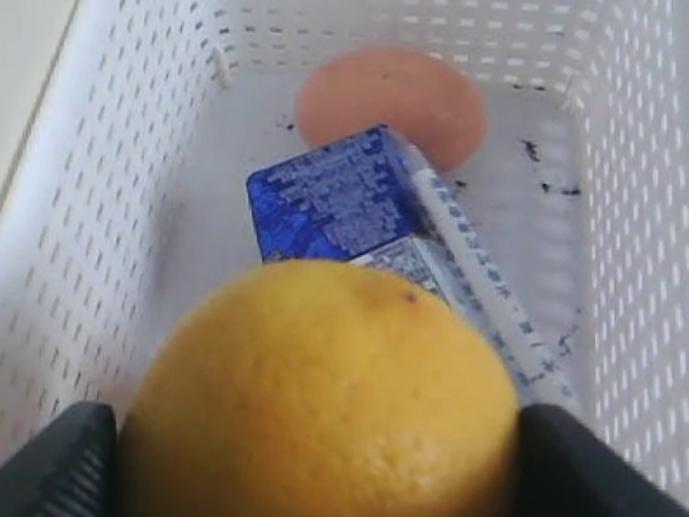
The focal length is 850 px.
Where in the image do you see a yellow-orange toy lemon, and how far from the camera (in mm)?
(314, 420), 94 mm

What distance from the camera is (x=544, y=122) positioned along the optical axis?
27.9 centimetres

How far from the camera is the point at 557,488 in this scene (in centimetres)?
10.2

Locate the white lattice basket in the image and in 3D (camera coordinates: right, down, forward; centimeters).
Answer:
(627, 193), at (7.3, -1.7, 22.4)

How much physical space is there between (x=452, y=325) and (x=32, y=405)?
0.377 ft

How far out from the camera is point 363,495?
94mm

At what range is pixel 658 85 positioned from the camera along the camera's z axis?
0.673 ft

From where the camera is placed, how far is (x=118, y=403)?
238mm

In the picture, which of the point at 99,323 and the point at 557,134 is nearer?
the point at 99,323

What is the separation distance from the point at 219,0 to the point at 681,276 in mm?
165

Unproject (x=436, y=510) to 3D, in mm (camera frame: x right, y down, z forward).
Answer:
(10, 28, 97)

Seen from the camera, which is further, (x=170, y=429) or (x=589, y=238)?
(x=589, y=238)

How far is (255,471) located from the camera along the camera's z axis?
0.309 ft

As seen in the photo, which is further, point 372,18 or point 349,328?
point 372,18

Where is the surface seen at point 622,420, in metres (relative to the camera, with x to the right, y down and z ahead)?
(0.066, 0.039, 0.211)

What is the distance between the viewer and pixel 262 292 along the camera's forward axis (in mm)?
107

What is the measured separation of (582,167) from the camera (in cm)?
26.9

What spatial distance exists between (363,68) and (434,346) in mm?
163
